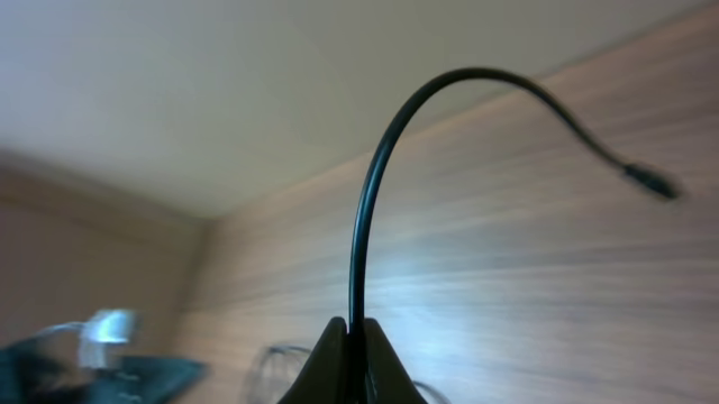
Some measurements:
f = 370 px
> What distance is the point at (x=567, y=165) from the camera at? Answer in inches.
The depth is 14.8 inches.
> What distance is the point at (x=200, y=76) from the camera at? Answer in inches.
The depth is 20.2 inches.
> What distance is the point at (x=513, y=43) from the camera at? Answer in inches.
The depth is 15.8 inches.
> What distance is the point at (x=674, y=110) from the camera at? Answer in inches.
The depth is 12.8 inches.
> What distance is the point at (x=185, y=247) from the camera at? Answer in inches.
The depth is 41.6 inches.
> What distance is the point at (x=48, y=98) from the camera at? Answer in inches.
The depth is 23.7 inches.
